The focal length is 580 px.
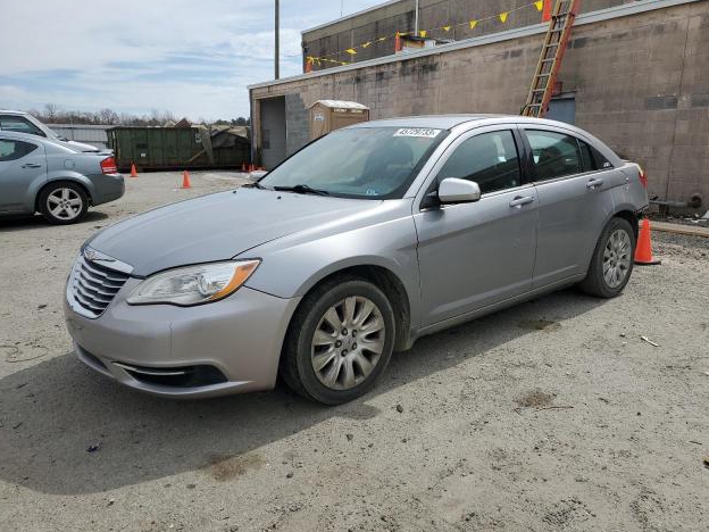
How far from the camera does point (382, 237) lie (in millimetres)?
3306

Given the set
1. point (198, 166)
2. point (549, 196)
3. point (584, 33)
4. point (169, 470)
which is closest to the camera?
point (169, 470)

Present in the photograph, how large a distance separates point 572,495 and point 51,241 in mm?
7677

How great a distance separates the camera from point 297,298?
9.65 ft

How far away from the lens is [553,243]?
4389mm

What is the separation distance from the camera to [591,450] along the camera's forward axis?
9.28 feet

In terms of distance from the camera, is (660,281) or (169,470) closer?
(169,470)

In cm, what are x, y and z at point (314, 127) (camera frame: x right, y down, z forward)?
(-95, -326, 1368)

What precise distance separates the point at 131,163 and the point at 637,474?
23479 millimetres

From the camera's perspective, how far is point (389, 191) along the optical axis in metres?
3.59

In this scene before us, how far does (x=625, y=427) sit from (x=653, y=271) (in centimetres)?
380

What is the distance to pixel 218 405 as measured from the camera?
10.9ft

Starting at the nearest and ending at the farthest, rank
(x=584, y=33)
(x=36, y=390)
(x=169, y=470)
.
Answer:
(x=169, y=470), (x=36, y=390), (x=584, y=33)

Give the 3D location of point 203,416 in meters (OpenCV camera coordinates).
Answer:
(-0.83, 0.83, 3.20)

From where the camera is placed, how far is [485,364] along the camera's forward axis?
384 centimetres

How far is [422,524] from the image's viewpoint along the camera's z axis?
7.62ft

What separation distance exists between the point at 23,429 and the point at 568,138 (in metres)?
4.36

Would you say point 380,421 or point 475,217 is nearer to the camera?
point 380,421

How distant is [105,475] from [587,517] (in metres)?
2.12

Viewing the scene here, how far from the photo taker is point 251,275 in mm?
2875

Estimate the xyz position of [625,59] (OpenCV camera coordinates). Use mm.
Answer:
(4762, -3624, 10153)

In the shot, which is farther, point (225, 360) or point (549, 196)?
point (549, 196)

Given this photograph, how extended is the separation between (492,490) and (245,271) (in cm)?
153
